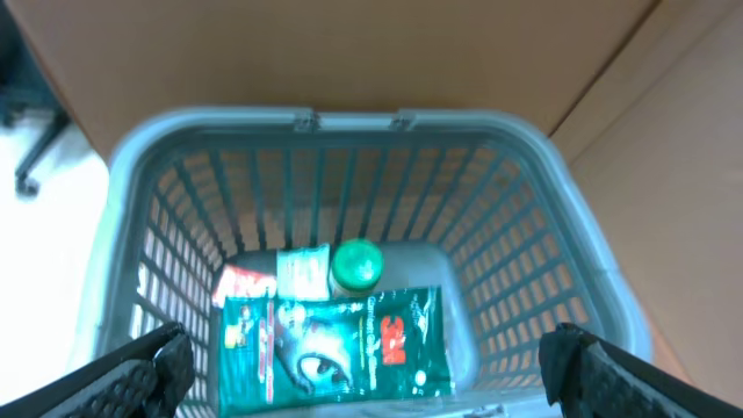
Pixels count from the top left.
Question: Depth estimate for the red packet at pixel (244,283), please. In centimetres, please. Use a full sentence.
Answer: The picture puts the red packet at pixel (244,283) at a depth of 49.5 cm.

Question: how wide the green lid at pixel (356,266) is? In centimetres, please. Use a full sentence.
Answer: Side to side, the width of the green lid at pixel (356,266) is about 6.0 cm.

